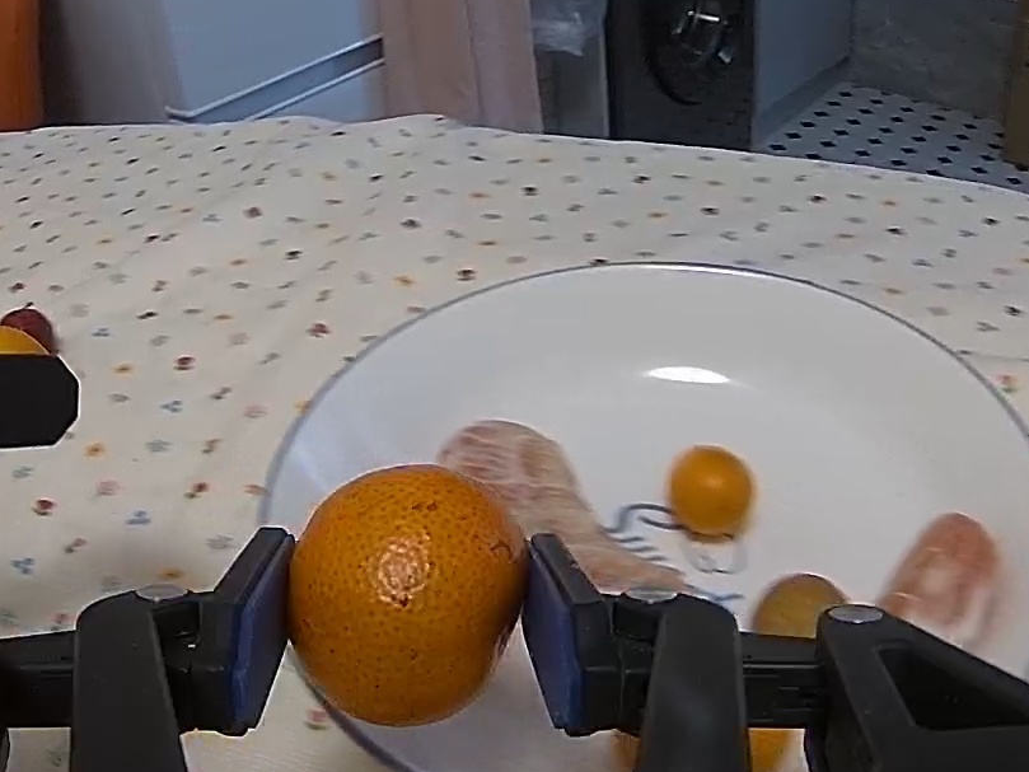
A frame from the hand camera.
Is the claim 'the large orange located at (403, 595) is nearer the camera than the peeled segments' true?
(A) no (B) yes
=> (B) yes
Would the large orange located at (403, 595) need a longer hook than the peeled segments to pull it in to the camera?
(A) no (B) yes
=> (A) no
